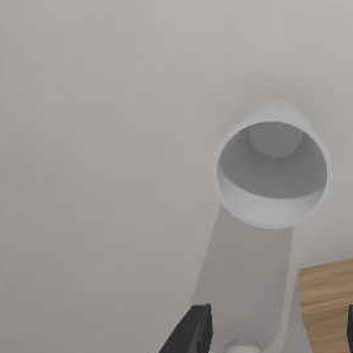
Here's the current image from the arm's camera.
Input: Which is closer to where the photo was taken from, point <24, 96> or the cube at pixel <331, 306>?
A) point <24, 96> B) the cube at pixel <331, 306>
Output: B
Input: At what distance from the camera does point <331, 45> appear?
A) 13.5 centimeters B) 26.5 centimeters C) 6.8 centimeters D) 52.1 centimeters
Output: B
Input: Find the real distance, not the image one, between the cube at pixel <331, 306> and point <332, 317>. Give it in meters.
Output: 0.009 meters.
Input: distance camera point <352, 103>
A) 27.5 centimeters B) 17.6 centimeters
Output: A
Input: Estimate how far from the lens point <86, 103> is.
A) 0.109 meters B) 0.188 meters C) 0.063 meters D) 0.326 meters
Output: D
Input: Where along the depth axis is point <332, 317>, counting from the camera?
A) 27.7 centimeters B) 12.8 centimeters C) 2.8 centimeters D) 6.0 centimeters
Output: A
